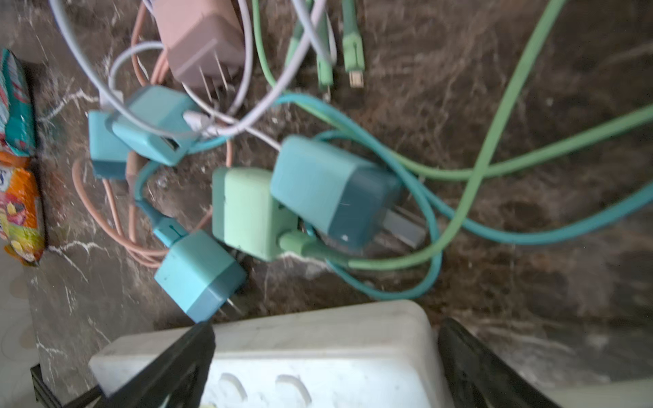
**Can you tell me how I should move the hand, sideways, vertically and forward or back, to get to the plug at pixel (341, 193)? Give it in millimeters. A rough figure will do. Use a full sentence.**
For the tool tip to get to the plug at pixel (341, 193), move it 6mm right, 54mm up and 12mm forward.

